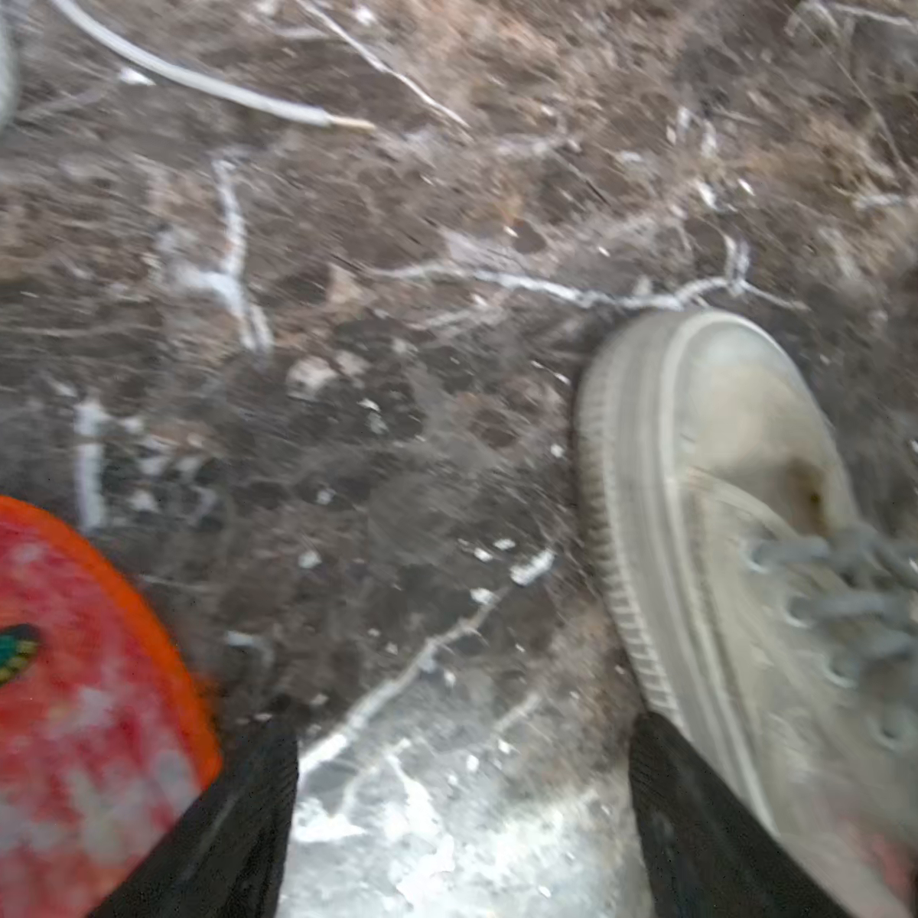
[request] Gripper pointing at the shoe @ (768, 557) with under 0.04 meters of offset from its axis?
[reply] no
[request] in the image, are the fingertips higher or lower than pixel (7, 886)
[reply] higher
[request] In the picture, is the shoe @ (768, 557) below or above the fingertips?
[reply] above
